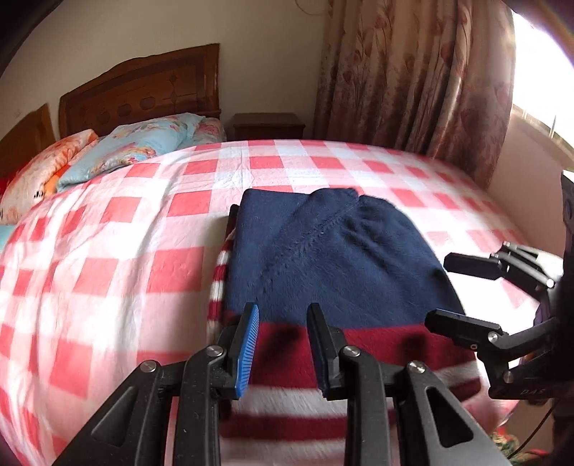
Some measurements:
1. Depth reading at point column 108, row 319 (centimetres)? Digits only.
15.2
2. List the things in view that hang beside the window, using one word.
Curtains
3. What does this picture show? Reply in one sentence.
Black robot grippers are reaching toward a folded navy garment with red and white stripes on a checked bed in a bedroom.
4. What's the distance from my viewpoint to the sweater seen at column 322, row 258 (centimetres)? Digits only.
16.8
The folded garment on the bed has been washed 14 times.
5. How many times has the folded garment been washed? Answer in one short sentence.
It has been washed 14 times.
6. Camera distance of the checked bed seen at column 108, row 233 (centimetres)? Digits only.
21.9
